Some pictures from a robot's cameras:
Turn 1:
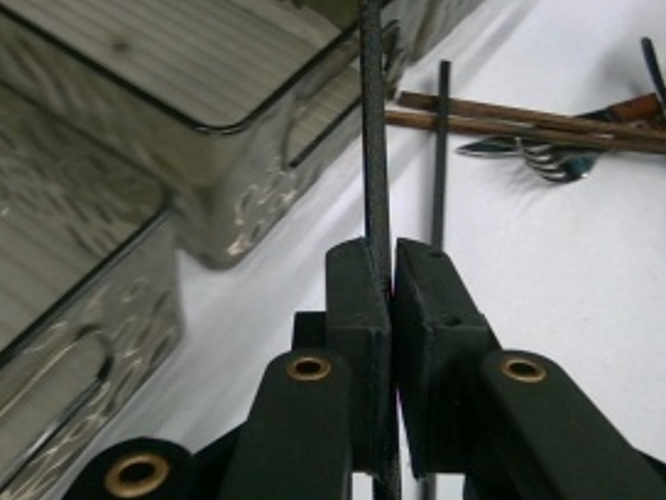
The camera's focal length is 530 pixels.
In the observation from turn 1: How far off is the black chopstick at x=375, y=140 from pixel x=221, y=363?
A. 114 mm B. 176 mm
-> A. 114 mm
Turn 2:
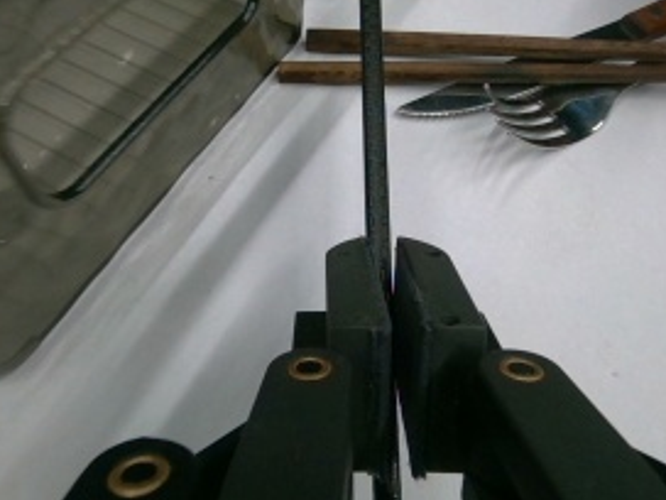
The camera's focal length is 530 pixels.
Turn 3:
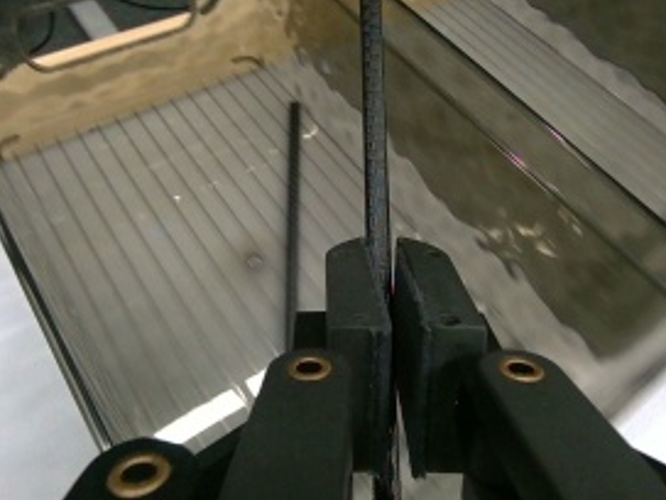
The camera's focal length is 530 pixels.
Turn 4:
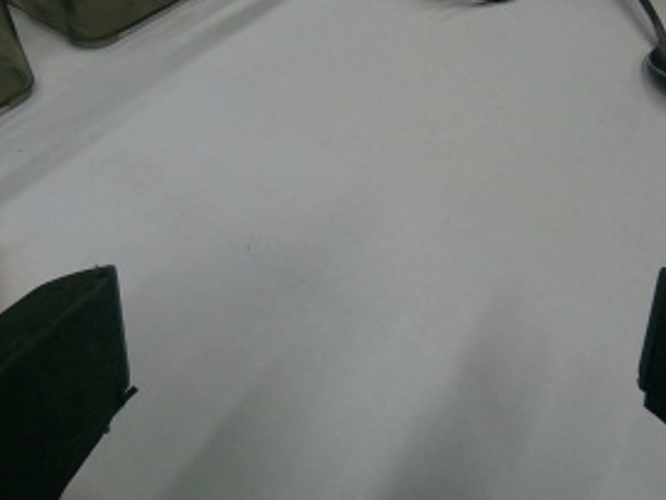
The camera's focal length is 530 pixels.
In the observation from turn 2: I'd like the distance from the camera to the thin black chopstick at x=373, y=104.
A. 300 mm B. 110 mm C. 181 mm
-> B. 110 mm
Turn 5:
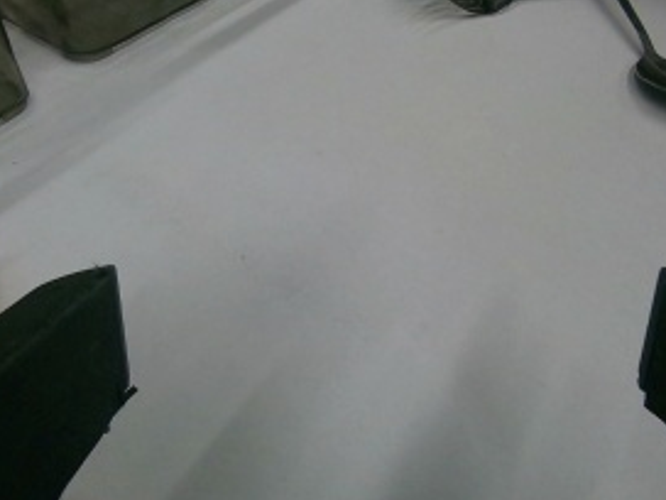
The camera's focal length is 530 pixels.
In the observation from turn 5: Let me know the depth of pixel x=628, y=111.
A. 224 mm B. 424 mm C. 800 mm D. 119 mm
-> A. 224 mm
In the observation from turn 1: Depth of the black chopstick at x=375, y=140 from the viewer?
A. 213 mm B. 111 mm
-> B. 111 mm
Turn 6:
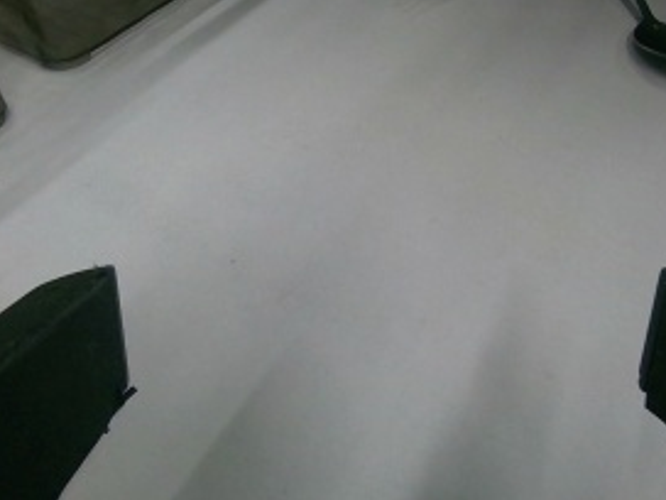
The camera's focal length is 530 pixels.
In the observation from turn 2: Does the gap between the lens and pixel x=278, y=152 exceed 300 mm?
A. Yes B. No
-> B. No
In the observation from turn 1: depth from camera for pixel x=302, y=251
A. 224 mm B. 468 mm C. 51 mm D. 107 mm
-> A. 224 mm
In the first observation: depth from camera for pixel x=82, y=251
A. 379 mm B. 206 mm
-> B. 206 mm
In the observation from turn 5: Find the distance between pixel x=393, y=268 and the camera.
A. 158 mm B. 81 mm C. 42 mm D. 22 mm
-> A. 158 mm
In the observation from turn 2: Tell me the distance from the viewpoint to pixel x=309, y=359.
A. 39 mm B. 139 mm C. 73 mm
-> C. 73 mm
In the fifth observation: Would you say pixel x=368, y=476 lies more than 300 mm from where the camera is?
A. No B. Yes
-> A. No
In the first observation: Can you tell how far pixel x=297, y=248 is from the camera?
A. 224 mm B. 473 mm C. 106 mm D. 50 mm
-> A. 224 mm
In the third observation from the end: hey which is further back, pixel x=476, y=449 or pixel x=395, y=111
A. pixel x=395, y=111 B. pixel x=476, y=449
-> A. pixel x=395, y=111
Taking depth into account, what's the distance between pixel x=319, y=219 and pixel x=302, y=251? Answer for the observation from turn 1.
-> 19 mm
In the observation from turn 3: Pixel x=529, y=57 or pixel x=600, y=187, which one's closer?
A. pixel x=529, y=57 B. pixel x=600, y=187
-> B. pixel x=600, y=187
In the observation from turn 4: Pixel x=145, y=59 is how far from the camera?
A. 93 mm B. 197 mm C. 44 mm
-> B. 197 mm
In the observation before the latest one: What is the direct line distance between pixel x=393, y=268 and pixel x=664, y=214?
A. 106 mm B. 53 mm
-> A. 106 mm
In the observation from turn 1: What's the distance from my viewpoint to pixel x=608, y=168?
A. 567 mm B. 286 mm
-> B. 286 mm
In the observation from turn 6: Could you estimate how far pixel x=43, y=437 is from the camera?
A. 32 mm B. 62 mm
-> B. 62 mm
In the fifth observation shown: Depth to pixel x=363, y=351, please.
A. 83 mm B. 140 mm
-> B. 140 mm
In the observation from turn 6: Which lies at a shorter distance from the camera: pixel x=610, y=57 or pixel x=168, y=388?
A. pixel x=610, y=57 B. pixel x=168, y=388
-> B. pixel x=168, y=388
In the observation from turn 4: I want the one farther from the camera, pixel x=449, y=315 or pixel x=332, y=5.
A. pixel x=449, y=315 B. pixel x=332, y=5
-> B. pixel x=332, y=5
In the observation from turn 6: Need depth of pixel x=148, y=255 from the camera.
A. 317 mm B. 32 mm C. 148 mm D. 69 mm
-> C. 148 mm
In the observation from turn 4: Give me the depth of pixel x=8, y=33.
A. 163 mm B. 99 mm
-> A. 163 mm
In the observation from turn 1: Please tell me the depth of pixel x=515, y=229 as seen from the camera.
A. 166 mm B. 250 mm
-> B. 250 mm
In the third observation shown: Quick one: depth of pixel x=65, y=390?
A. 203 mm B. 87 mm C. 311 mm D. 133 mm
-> A. 203 mm
